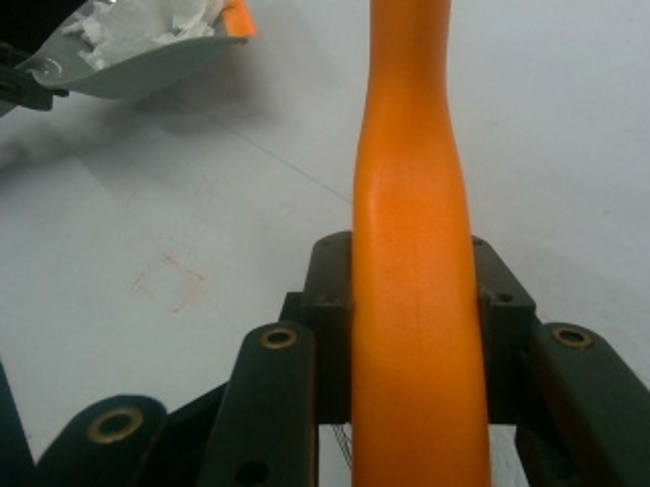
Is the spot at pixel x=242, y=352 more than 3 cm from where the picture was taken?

Yes

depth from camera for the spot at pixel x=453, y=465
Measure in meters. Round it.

Approximately 0.07 m

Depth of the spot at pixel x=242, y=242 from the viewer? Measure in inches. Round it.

Approximately 10 in

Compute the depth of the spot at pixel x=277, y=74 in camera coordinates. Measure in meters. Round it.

Approximately 0.35 m

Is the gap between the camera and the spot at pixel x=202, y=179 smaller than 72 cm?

Yes

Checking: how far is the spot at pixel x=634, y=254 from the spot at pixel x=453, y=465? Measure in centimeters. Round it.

Approximately 16 cm

